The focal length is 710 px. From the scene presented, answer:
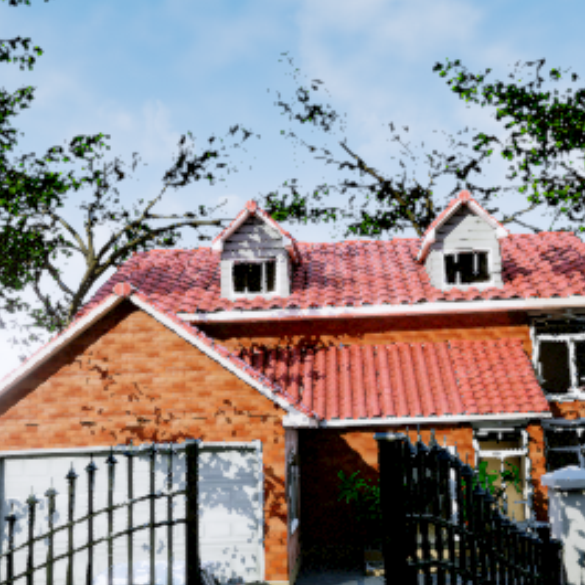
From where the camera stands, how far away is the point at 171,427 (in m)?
13.5

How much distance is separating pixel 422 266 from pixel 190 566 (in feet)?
55.9

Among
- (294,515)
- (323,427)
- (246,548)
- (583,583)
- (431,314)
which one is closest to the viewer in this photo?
(583,583)

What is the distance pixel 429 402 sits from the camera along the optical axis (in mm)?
16995

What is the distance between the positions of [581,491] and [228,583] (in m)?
5.72

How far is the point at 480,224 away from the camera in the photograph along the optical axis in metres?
19.9

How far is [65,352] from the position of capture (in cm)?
1400

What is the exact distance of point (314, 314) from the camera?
19183 mm

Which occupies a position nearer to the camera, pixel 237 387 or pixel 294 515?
pixel 237 387

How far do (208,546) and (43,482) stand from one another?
11.2 feet

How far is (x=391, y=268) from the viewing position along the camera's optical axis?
71.3 ft

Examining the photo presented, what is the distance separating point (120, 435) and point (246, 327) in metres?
6.85

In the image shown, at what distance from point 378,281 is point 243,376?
826 cm

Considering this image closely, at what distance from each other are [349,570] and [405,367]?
18.2 ft

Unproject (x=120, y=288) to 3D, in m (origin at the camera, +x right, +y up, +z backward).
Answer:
(-3.27, 0.03, -13.79)

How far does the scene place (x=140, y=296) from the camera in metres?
13.8

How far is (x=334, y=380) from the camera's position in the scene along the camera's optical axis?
59.5ft

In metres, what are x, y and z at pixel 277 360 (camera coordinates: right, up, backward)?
(-0.37, -1.94, -19.27)

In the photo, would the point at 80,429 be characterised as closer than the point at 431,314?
Yes

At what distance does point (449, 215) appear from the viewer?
65.5 feet

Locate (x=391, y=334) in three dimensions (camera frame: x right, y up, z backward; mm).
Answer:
(2812, -1243, -19522)

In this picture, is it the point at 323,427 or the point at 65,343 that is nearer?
the point at 65,343

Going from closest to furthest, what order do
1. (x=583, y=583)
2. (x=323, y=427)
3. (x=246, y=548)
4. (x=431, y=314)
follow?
1. (x=583, y=583)
2. (x=246, y=548)
3. (x=323, y=427)
4. (x=431, y=314)
